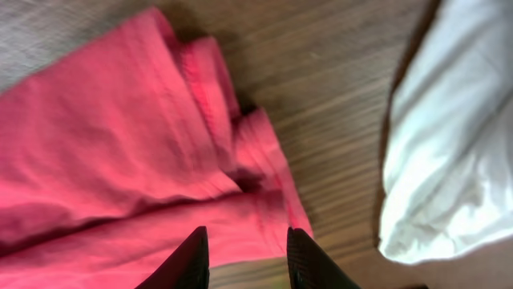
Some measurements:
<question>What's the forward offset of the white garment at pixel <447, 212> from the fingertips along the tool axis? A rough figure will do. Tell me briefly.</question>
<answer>Approx. 64 millimeters.</answer>
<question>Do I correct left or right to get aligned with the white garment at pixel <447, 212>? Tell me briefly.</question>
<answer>Should be right.</answer>
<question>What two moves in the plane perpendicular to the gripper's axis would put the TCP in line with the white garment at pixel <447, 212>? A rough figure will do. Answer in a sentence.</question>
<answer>Shift 127 millimeters right and 40 millimeters down.</answer>
